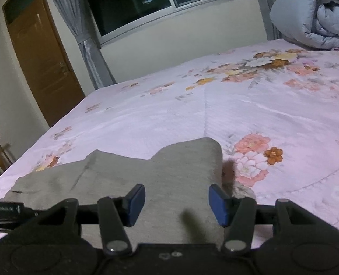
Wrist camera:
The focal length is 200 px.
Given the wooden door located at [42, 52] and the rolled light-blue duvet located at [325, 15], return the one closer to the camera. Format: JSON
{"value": "rolled light-blue duvet"}

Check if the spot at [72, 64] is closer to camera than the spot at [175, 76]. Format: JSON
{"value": false}

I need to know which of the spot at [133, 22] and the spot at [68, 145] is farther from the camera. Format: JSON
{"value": "spot at [133, 22]"}

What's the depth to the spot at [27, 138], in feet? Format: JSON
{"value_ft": 6.7}

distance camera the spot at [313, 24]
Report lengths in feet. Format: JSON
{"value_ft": 1.8}

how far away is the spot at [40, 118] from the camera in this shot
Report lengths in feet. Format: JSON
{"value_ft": 7.4}

